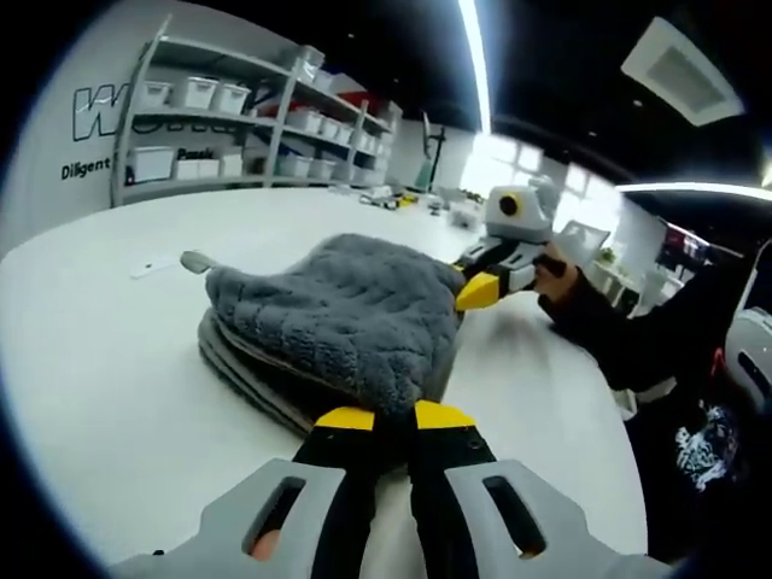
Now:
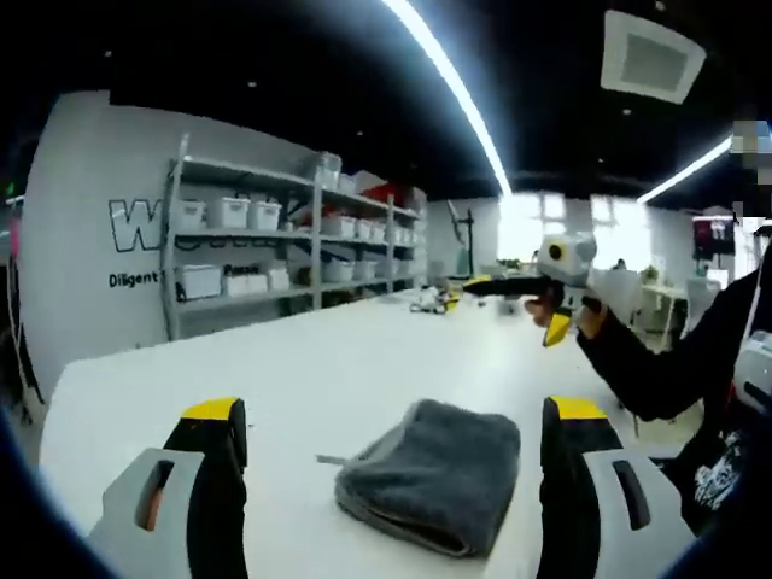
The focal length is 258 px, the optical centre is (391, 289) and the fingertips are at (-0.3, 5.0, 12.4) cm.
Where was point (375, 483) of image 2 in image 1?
[244, 295]
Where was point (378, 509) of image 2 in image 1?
[235, 337]
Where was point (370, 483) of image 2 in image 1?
[236, 294]
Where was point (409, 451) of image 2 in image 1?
[308, 279]
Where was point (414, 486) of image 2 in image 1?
[299, 309]
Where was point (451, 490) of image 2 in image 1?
[354, 322]
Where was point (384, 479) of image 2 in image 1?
[257, 291]
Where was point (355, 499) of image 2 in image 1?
[212, 324]
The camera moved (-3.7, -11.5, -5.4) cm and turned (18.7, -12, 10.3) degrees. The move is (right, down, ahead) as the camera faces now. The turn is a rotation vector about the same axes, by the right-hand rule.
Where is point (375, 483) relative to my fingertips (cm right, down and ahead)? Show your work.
Same point in image 1: (244, 295)
Lens distortion: too large to triangulate
Depth ≈ 18.5 cm
Right of the camera ≈ -1.4 cm
Down from the camera ≈ 17.6 cm
Offset = (right, down, depth) − fingertips = (-1.4, 17.6, 18.5) − (-0.3, 5.0, 12.4) = (-1.1, 12.6, 6.1) cm
Would closing now pinch that exact spot? no
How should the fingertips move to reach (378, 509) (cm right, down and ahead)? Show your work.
Same point in image 1: (235, 337)
Lens distortion: too large to triangulate
Depth ≈ 16.5 cm
Right of the camera ≈ -1.2 cm
Down from the camera ≈ 19.5 cm
Offset = (right, down, depth) − fingertips = (-1.2, 19.5, 16.5) − (-0.3, 5.0, 12.4) = (-0.9, 14.5, 4.1) cm
Would closing now pinch that exact spot? no
